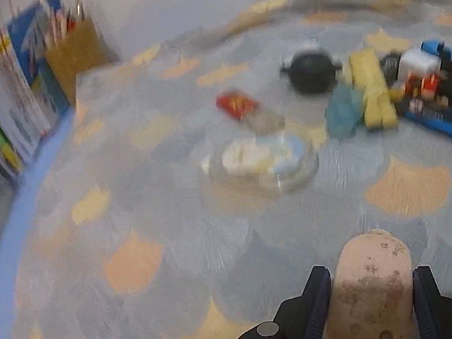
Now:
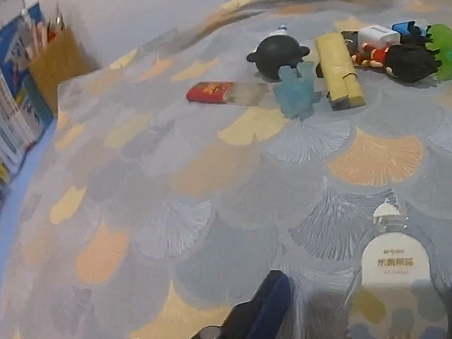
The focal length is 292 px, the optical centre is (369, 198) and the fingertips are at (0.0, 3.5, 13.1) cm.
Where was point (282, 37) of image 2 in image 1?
[317, 52]
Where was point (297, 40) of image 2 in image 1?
[330, 53]
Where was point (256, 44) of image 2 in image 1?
[288, 55]
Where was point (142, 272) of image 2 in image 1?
[179, 286]
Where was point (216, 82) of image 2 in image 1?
[247, 91]
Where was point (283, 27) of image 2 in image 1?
[314, 37]
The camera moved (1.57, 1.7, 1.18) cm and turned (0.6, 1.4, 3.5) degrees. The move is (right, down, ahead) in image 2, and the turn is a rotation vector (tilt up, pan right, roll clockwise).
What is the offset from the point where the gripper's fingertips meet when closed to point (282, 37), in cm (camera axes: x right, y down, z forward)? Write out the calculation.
Match in image 1: (317, 52)
Lens distortion: too large to triangulate
Depth by eye ≈ 21.0 cm
Right of the camera ≈ -7.2 cm
Down from the camera ≈ -13.5 cm
Offset = (right, down, depth) - fingertips = (-7.2, -13.5, 21.0) - (0.0, 3.5, 13.1) = (-7.2, -17.0, 7.9) cm
Is that point where the fingertips would close? no
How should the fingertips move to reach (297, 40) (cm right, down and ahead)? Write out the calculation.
Match in image 1: (330, 53)
Lens distortion: too large to triangulate
Depth by eye ≈ 25.9 cm
Right of the camera ≈ -7.2 cm
Down from the camera ≈ -16.1 cm
Offset = (right, down, depth) - fingertips = (-7.2, -16.1, 25.9) - (0.0, 3.5, 13.1) = (-7.2, -19.6, 12.8) cm
Is that point where the fingertips would close? no
